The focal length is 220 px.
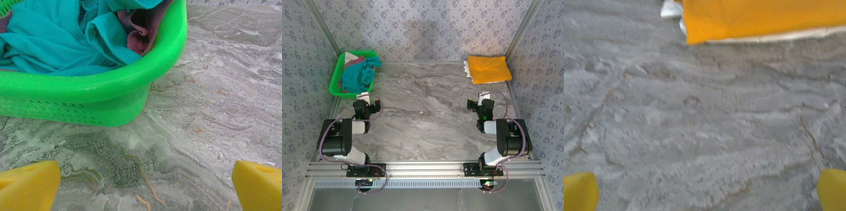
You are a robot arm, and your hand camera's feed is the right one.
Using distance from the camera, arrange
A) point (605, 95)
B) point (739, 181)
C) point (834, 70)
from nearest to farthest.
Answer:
point (739, 181) < point (605, 95) < point (834, 70)

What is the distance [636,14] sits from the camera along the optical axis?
28.2cm

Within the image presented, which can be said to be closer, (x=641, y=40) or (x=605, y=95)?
(x=605, y=95)

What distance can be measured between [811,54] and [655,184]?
0.695 feet

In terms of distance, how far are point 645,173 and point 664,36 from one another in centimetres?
16.2

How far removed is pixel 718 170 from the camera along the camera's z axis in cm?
16.5

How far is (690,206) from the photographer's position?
14.9 cm

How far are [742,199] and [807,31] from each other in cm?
20.0

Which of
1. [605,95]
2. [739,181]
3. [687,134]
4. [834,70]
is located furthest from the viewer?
[834,70]

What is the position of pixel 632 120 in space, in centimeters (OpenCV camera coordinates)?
(-6.1, 1.3, 18.7)

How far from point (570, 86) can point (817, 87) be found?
0.775ft

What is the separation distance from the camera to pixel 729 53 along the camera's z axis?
0.798 feet

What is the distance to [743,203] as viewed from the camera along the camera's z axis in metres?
0.151

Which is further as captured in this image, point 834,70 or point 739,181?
point 834,70

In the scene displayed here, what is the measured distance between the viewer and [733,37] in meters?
0.231

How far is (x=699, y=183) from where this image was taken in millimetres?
159

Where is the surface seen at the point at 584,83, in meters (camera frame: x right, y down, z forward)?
(-0.114, -0.021, 0.210)

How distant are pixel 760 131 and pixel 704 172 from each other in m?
0.058

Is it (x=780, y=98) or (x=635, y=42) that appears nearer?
(x=780, y=98)

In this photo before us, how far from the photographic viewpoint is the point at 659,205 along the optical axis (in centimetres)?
14.9

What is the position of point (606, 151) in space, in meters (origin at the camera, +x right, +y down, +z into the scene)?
(-0.074, 0.035, 0.170)

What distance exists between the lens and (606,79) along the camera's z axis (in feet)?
0.701

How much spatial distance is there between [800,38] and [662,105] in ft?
0.600
